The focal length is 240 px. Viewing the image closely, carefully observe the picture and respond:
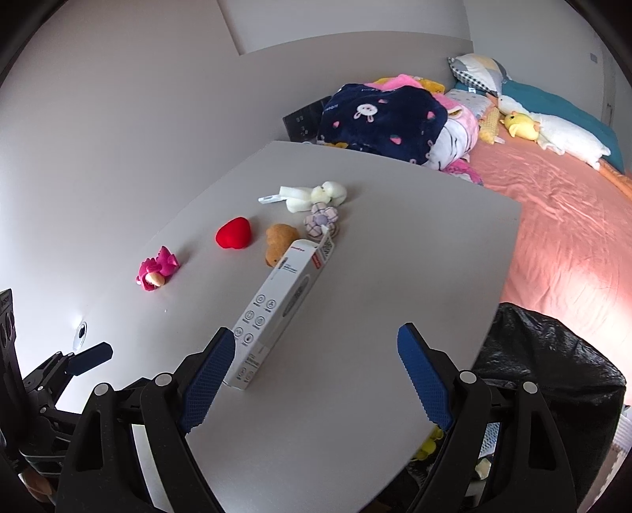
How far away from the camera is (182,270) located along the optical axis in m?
0.293

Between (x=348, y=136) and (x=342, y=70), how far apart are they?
0.271m

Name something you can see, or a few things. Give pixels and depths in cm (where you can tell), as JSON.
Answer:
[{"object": "purple flower", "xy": [322, 219], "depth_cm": 25.8}, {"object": "bed", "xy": [573, 237]}, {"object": "black trash bag", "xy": [553, 367]}]

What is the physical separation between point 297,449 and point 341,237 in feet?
0.673

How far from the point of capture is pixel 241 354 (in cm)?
17.1

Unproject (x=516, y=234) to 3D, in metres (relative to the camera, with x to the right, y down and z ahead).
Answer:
(0.218, -0.034, 0.196)

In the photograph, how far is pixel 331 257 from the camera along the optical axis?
242mm

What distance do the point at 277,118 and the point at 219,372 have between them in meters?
0.531

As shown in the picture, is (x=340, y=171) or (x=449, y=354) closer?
(x=449, y=354)

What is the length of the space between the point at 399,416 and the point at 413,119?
476mm

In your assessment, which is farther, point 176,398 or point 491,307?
point 491,307

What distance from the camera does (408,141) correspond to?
0.400 meters

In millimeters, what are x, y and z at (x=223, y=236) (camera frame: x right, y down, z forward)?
(-112, -35, 276)

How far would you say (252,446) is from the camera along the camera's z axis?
0.146m

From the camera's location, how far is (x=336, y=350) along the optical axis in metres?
0.183

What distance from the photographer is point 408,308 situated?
189 mm

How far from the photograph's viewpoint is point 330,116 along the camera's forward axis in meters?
0.480
